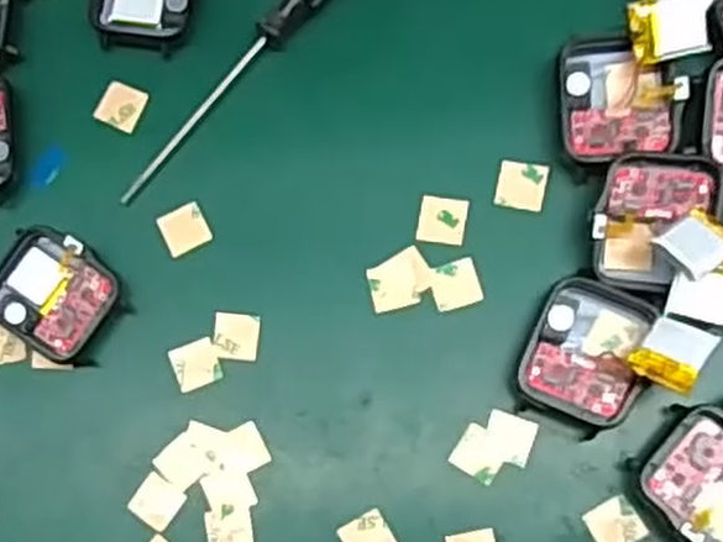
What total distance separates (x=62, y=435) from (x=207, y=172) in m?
0.10

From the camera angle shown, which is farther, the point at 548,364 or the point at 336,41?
the point at 336,41

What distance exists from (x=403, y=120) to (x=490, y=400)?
4.00 inches

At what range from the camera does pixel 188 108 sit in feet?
1.11

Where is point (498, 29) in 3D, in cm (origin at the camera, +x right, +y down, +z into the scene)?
(4.5, -8.0, 34.1)

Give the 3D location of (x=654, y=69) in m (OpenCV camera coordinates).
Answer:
(0.093, -0.063, 0.330)

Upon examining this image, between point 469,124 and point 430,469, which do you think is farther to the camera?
point 469,124

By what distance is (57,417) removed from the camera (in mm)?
309

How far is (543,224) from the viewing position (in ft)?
1.07

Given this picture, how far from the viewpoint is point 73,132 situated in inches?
13.10

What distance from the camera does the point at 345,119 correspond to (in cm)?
33.8

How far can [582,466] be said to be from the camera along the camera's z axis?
0.30m

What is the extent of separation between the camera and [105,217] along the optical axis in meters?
0.32

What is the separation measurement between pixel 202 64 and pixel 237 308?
8.8 cm

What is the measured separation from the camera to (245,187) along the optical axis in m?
0.33

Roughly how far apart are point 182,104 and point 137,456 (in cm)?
12.5

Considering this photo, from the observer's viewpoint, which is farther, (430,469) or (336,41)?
(336,41)

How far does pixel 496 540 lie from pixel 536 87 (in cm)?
15.2

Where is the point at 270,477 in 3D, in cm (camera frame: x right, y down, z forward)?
(-3.1, 6.9, 30.6)

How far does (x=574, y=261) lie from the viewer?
12.68 inches

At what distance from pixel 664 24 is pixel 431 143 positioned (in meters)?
0.08
